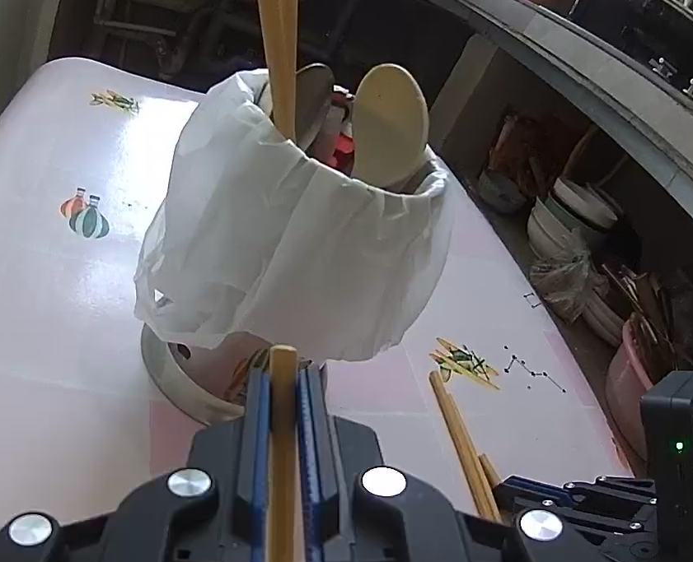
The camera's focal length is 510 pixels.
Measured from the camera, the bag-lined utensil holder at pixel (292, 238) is 18.1 centimetres away.
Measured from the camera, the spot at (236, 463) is 8.6 centimetres away.
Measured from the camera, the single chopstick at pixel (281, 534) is 11.6 centimetres away.
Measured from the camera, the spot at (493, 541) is 7.6 centimetres away.
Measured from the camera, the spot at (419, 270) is 21.8 centimetres away.
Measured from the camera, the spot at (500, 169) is 111.8 centimetres away.
